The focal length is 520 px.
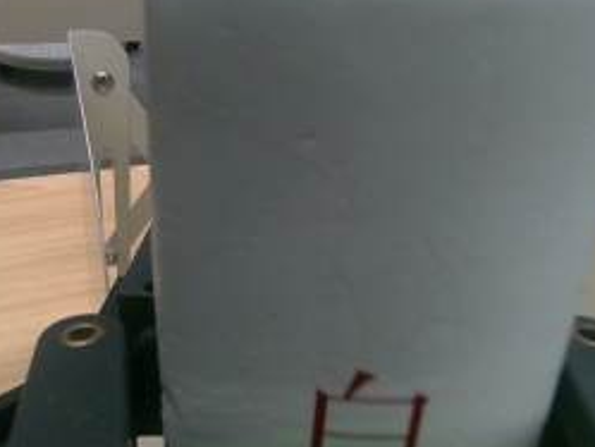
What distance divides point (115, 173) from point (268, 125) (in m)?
0.21

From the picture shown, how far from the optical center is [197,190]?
50mm

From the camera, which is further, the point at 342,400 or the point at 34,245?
the point at 34,245

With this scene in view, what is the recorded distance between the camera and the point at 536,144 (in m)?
0.05

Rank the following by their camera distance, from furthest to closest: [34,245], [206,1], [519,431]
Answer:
[34,245]
[519,431]
[206,1]

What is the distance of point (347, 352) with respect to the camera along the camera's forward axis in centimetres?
5.7

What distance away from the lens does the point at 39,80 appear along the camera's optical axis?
1.73 metres

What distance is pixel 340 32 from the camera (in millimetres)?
44

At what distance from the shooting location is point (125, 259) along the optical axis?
0.895ft

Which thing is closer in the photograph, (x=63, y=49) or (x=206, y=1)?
(x=206, y=1)

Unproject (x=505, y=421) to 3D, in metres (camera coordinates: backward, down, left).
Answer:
(-0.063, 0.023, -0.024)

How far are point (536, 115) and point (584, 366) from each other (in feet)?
0.13

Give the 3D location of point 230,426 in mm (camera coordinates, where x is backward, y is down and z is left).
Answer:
(-62, 24, 8)

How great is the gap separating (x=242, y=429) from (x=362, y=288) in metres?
0.02

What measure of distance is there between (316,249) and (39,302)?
297 millimetres

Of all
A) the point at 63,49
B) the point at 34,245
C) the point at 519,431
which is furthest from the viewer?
the point at 63,49

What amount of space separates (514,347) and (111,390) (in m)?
0.05

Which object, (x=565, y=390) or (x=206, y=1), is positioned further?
(x=565, y=390)

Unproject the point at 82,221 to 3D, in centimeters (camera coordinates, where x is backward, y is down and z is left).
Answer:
(-36.4, -0.2, 15.6)

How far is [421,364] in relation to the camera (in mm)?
58

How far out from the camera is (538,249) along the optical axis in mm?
54

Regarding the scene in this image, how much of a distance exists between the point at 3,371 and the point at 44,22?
122.7 cm

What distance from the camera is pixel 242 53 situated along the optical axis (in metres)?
0.04
